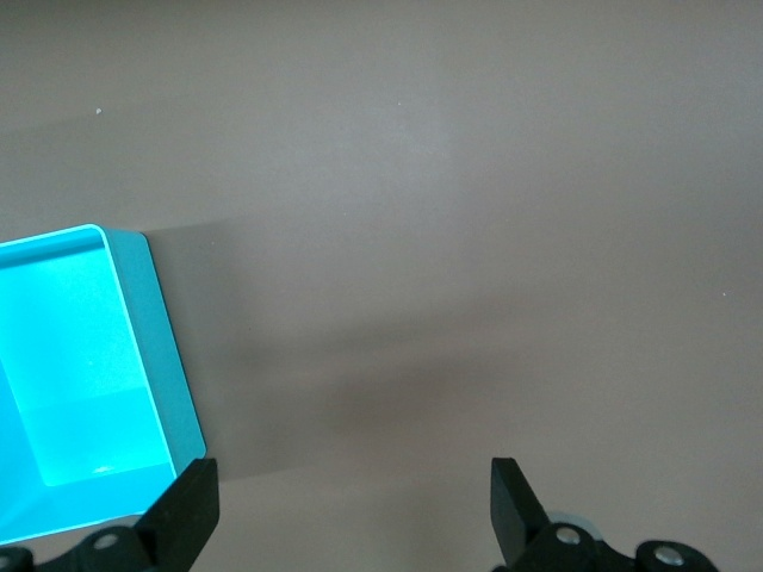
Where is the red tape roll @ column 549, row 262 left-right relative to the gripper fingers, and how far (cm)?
red tape roll not found
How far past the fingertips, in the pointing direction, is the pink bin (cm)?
no pink bin in this image
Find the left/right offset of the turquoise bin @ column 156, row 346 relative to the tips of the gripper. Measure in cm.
left by 25.3 centimeters
